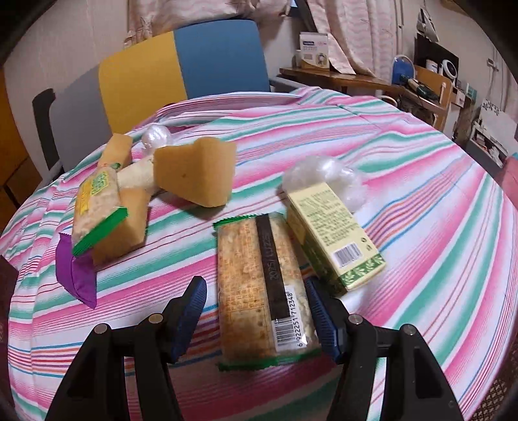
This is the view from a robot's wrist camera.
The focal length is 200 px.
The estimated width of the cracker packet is 2.0 in.
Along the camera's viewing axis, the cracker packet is 4.2 in out.
